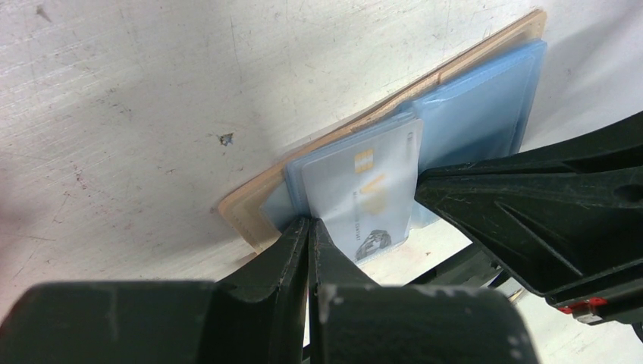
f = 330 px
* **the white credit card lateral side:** right
